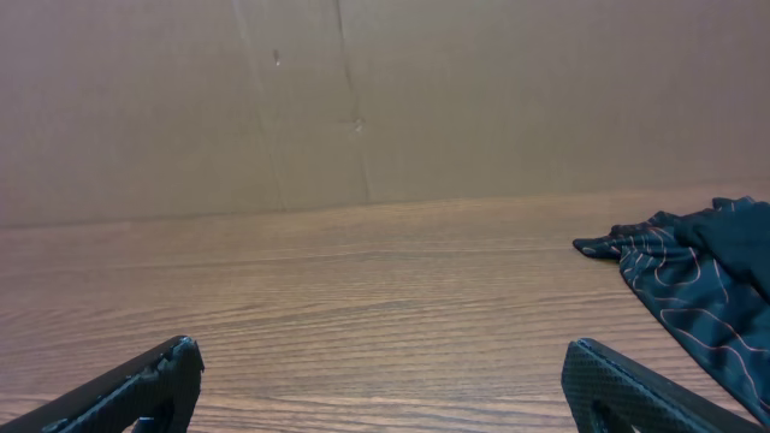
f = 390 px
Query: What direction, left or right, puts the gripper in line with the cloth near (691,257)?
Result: Right.
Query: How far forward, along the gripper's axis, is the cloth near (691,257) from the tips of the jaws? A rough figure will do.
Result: 25cm.
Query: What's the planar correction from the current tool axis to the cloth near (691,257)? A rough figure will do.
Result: Right by 29cm / down by 12cm.
